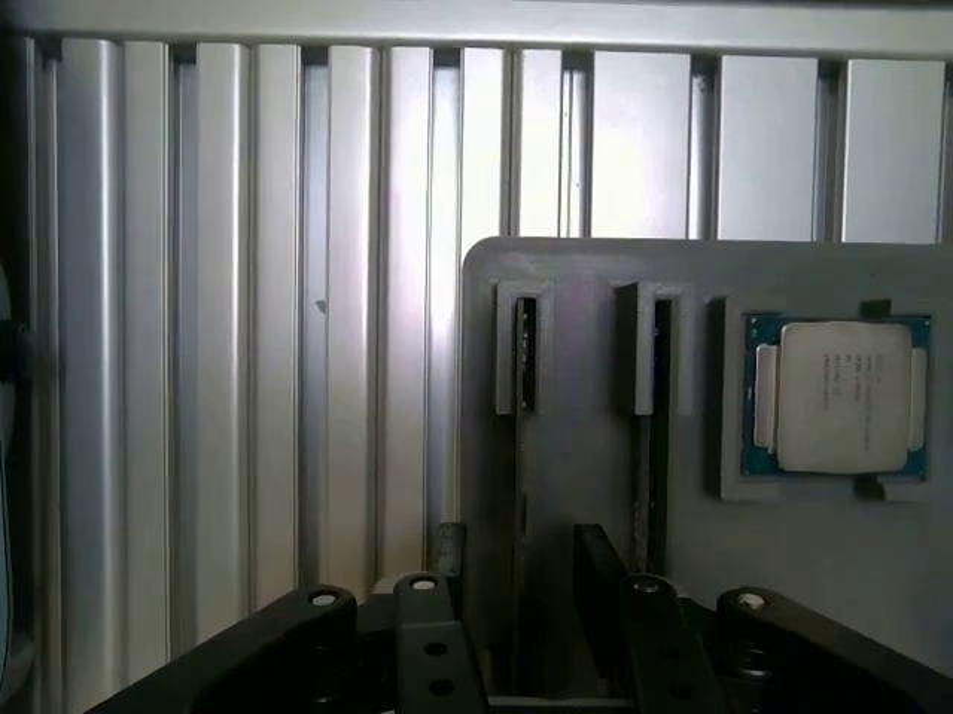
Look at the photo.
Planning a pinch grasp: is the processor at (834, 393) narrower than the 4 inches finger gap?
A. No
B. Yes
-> B. Yes
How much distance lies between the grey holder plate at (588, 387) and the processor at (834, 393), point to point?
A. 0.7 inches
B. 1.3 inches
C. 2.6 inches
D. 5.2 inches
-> C. 2.6 inches
